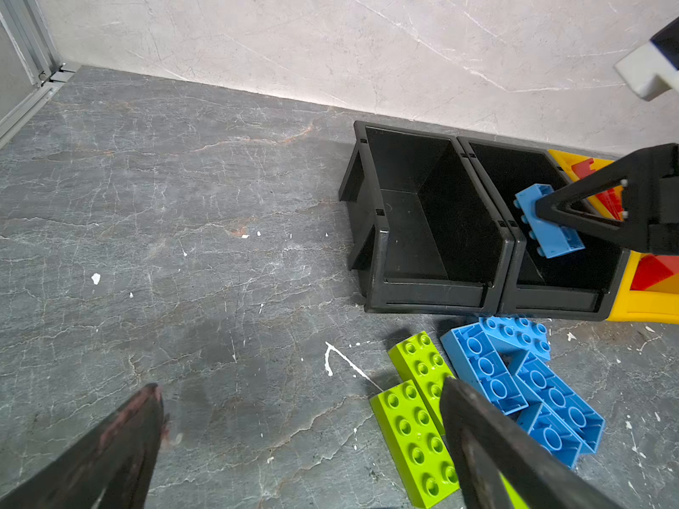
how far do the fingers have to go forward to get to the green brick at [414, 356]
I need it in inches. No need to be exact. Don't use digits.
Answer: four inches
Does the end effector need a leftward or rightward shift to align with the yellow plastic bin at [638, 308]?
Answer: right
If the end effector travels 4.4 inches straight along where it's pointed, does it stop short of the yellow plastic bin at [638, 308]? Reply YES or NO.
Answer: YES
